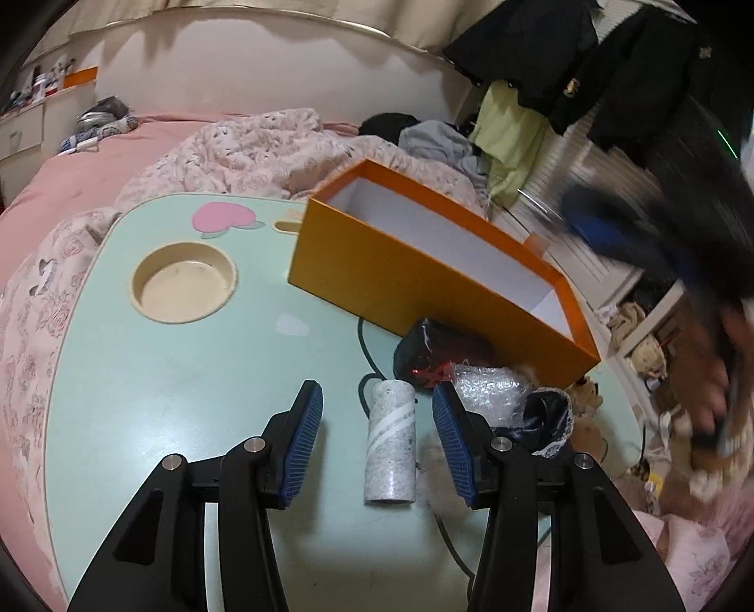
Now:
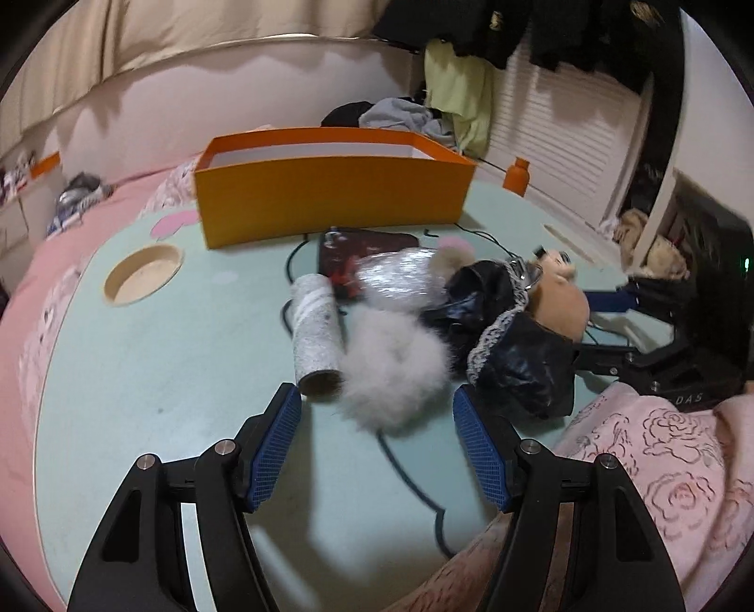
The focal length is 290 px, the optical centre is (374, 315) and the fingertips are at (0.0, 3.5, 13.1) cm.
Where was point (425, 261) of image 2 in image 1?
[519, 390]
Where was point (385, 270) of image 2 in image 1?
[482, 386]
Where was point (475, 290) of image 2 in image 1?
[536, 415]
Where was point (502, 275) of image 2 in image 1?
[563, 414]
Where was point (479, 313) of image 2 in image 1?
[536, 441]
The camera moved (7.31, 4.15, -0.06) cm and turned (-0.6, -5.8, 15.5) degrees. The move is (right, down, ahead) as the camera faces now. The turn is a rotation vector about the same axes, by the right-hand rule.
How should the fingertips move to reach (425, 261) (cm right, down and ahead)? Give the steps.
Same point in image 1: (519, 390)
Lens distortion: too large to triangulate
Depth ≈ 13.1 cm
Right of the camera = (x - centre x) × depth / focal length = (425 - 374) × 13.1 / 290 = 2.3 cm
Down from the camera = (y - centre y) × depth / focal length = (261 - 315) × 13.1 / 290 = -2.4 cm
From the fingertips = (right, down, depth) - fingertips = (2.3, -2.4, 13.1) - (0.0, 3.5, 13.1) = (2.3, -5.9, 0.0) cm
Between the fingers? no
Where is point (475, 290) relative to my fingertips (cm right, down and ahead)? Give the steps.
Same point in image 1: (536, 415)
Lens distortion: too large to triangulate
Depth ≈ 12.7 cm
Right of the camera ≈ 4.6 cm
Down from the camera ≈ -1.2 cm
From the fingertips = (right, down, depth) - fingertips = (4.6, -1.2, 12.7) - (0.0, 3.5, 13.1) = (4.6, -4.7, -0.4) cm
Between the fingers? no
